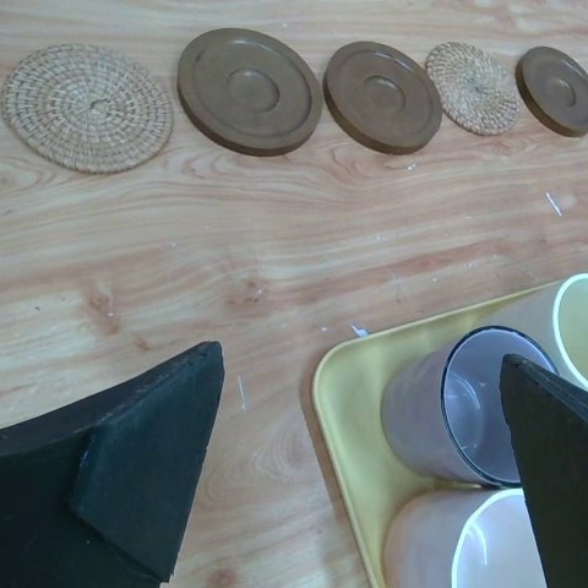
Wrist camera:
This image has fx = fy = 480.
Would a 0.04 m slot accommodate the dark brown coaster near <249, 92> widthwise?
no
Which of the dark brown coaster near <249, 92> and the tan woven coaster near <80, 103> is the camera farther from?
dark brown coaster
How far from the camera would you say the rectangular yellow tray near <355, 373> is, in m?
0.329
